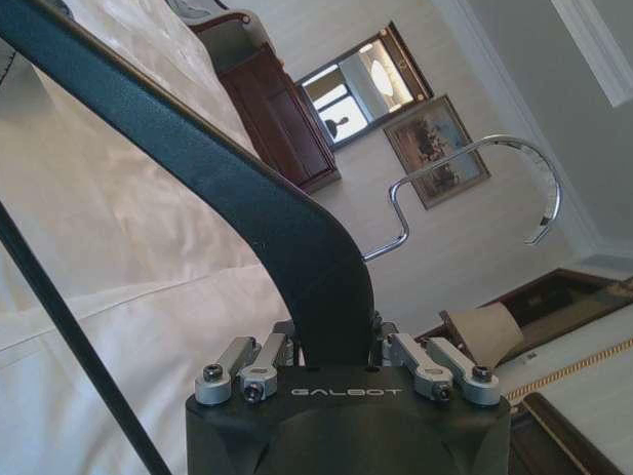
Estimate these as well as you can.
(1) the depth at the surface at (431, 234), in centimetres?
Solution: 350.6 centimetres
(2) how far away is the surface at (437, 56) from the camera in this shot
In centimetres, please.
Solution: 345.7 centimetres
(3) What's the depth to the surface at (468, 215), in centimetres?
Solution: 346.2 centimetres
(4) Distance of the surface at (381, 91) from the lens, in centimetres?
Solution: 349.3 centimetres
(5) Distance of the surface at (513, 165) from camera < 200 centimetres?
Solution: No
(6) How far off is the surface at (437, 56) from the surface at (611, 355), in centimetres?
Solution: 266.7 centimetres
